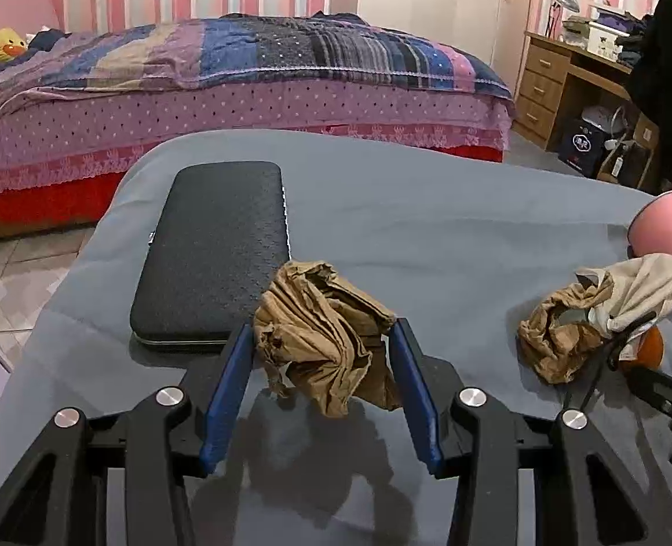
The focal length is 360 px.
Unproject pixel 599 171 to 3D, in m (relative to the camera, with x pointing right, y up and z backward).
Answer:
(1.580, 0.558, -1.638)

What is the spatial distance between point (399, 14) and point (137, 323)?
2.570 m

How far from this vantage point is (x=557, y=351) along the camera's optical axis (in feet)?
0.495

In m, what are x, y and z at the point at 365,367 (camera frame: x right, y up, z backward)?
(0.009, -0.029, -0.109)

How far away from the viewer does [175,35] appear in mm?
1052

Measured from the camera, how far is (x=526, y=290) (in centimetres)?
20.2

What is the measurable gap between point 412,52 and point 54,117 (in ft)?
3.459

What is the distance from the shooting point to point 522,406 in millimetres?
147

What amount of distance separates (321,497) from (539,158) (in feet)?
7.341

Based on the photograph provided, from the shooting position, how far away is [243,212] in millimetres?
211

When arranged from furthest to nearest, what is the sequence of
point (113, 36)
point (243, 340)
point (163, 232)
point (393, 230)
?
point (113, 36), point (393, 230), point (163, 232), point (243, 340)

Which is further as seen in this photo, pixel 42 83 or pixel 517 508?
pixel 42 83

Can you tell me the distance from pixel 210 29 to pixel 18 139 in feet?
2.720

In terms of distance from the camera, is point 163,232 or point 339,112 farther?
point 339,112

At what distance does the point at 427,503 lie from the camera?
0.114 metres

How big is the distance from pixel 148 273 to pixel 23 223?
1.120 metres

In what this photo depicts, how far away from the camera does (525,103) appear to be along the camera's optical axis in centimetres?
200.9

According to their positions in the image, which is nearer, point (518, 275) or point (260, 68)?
point (518, 275)

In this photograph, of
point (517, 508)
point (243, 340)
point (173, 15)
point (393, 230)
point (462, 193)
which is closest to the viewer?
point (517, 508)

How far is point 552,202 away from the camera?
28.3 cm

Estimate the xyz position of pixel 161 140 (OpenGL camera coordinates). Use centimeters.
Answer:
(-46.1, 34.3, -82.0)

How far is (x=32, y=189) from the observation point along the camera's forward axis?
0.758 meters

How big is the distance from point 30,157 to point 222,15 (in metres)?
2.127
